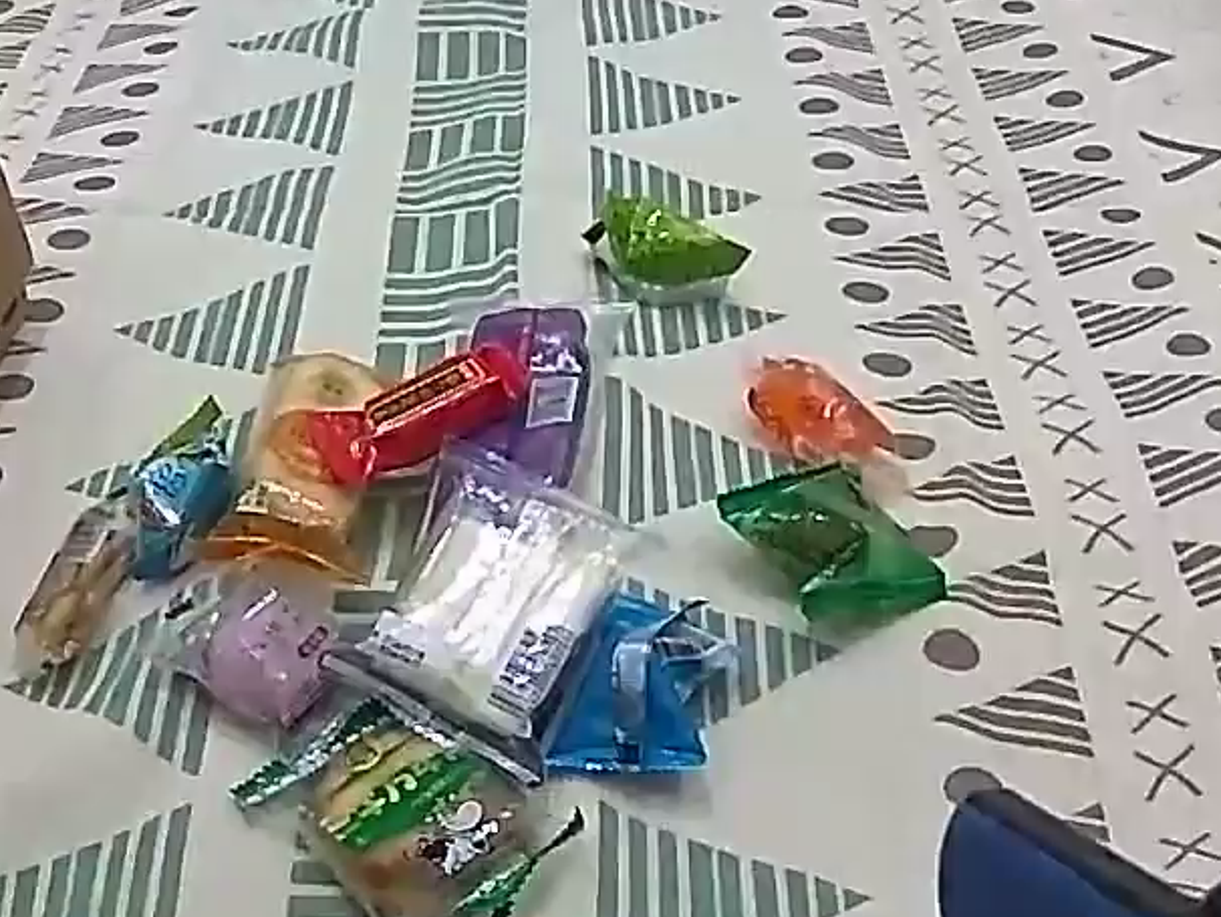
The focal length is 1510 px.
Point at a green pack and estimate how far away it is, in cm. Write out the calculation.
Position in the image: (663, 240)
Edges: (599, 220), (721, 281)
Apparent size = √((721 − 599)² + (281 − 220)²) = 136 px
Actual size ≈ 5.2 cm
Distance = focal length × actual size / apparent size = 1510 × 5.2 / 136 = 57.7 cm
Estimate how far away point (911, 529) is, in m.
0.470
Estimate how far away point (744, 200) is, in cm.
62.6
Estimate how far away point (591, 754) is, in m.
0.410
